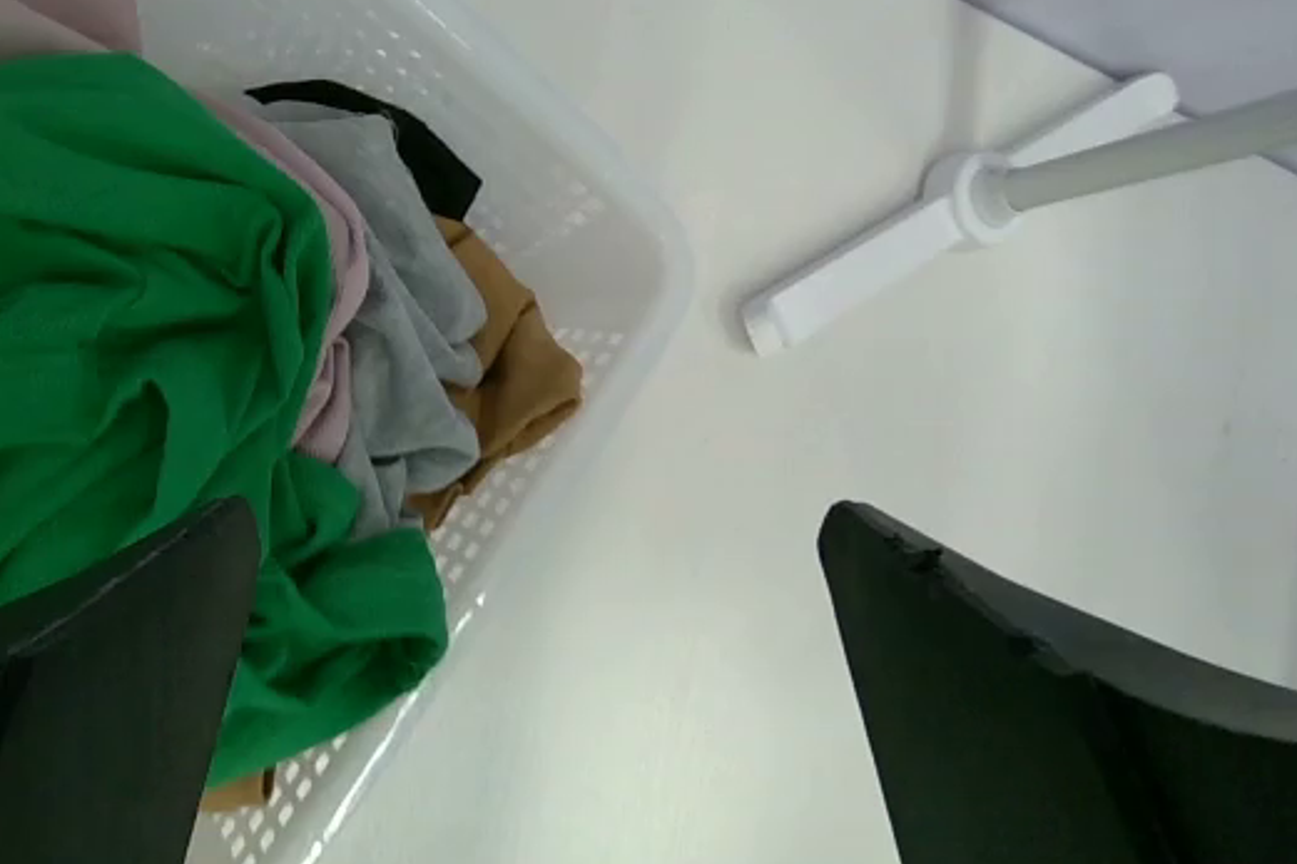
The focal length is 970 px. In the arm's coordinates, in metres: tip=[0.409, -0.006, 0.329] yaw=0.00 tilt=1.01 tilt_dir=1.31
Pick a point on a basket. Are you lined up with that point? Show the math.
Basket: at (581, 205)
Spot straight below the gripper: (336, 489)
Offset right in the image ≈ 0.105 m
Offset up in the image ≈ 0.119 m
Image right, in the arm's axes = (cos(yaw), sin(yaw)) = (cos(0.00), sin(0.00)) = (1.000, 0.000)
Image up, in the arm's axes = (-sin(yaw), cos(yaw)) = (0.000, 1.000)
Move = offset right * image right + offset up * image up = 0.105 * (1.000, 0.000) + 0.119 * (0.000, 1.000) = (0.105, 0.119) m
Target = tip + move = (0.409, -0.006) + (0.105, 0.119) = (0.514, 0.113) m
Distance to move = sqrt(0.105^2 + 0.119^2) = 0.159 m
Lined up (within 0.02 m)? 0.159 >= 0.02, so no
